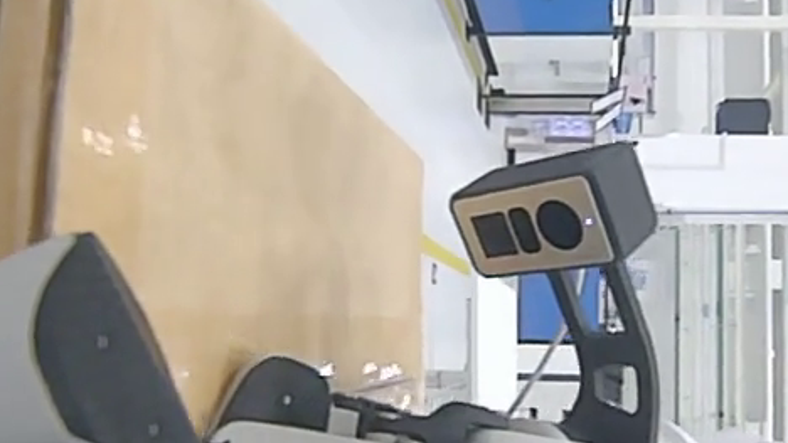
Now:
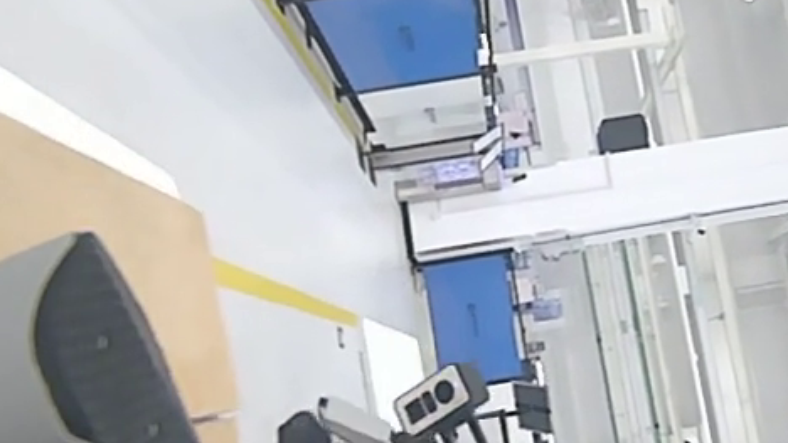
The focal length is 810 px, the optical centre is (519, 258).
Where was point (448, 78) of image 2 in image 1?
[579, 33]
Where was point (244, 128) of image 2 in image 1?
[372, 55]
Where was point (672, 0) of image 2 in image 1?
out of view
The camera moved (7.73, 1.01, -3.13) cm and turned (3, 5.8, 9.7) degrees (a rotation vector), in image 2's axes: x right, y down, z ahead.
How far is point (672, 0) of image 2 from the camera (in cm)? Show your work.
Match in image 1: out of view, so can't triangulate
Depth ≈ 682.2 cm
